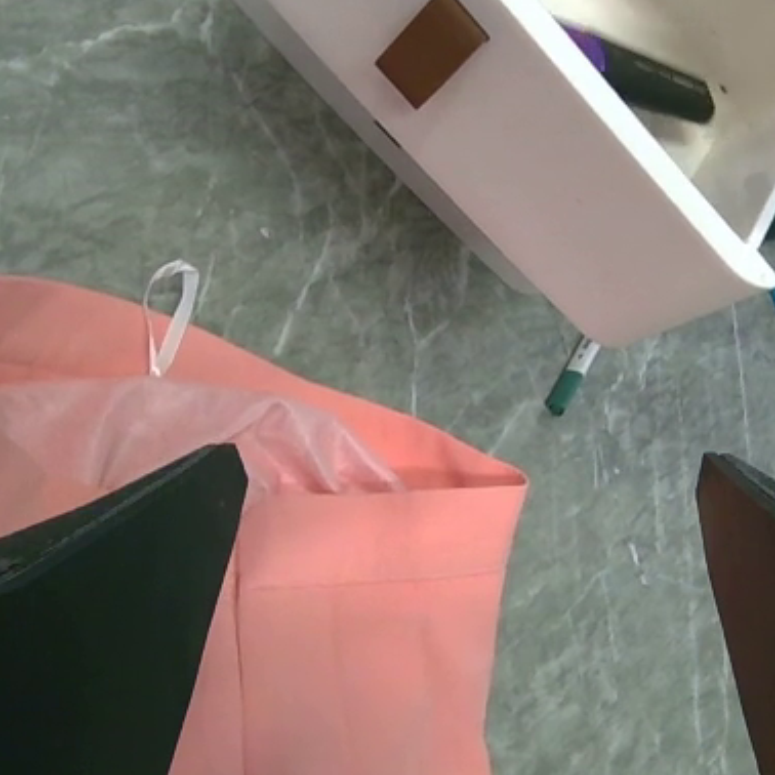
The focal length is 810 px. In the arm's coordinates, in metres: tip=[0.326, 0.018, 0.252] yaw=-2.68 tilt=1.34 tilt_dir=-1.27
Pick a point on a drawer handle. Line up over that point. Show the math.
Drawer handle: at (435, 44)
Going straight down, the gripper lands at: (156, 602)
Offset right in the image ≈ 0.010 m
Offset up in the image ≈ 0.149 m
Image right, in the arm's axes = (cos(yaw), sin(yaw)) = (cos(-2.68), sin(-2.68)) = (-0.895, -0.445)
Image up, in the arm's axes = (-sin(yaw), cos(yaw)) = (0.445, -0.895)
Move = offset right × image right + offset up × image up = 0.010 × (-0.895, -0.445) + 0.149 × (0.445, -0.895) = (0.057, -0.138) m
Goal = tip + move = (0.326, 0.018) + (0.057, -0.138) = (0.383, -0.120) m
Length of the move = √(0.057² + (-0.138)²) = 0.149 m
Already lined up (within 0.02 m)? 0.149 ≥ 0.02, so no
